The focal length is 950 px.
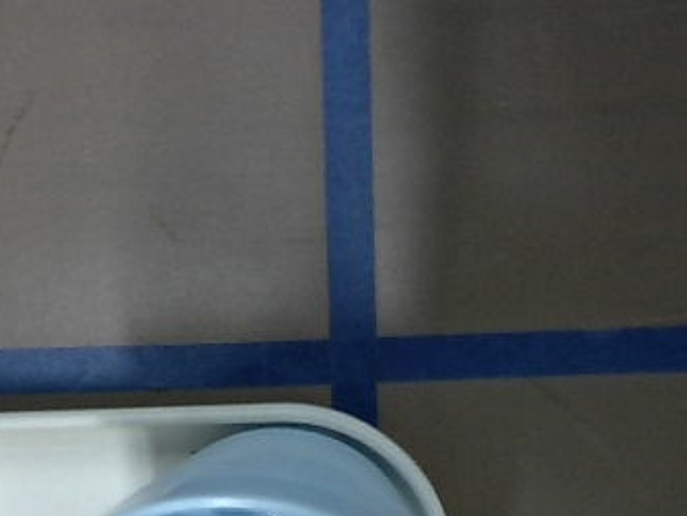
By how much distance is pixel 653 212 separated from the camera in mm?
201

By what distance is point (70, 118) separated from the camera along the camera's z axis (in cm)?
20.1

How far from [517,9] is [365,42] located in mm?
31

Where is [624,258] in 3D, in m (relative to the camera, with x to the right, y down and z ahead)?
(0.059, 0.000, 0.201)

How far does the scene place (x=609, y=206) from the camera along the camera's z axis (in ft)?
0.659

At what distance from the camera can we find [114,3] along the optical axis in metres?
0.200

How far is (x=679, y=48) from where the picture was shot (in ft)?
0.652

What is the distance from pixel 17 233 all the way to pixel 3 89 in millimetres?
29

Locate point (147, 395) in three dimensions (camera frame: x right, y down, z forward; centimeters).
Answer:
(-4.2, 3.0, 20.5)

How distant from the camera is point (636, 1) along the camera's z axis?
7.81 inches

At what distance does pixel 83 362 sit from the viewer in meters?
0.204

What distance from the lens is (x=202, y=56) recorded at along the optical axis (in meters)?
0.200

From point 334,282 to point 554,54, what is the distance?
65mm

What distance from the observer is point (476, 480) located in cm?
20.5

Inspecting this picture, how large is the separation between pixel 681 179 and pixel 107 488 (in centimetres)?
13.8

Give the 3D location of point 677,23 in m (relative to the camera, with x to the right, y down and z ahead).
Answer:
(0.068, -0.047, 0.198)

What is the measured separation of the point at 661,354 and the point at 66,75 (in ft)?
0.451

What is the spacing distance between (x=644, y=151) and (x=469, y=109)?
37 mm
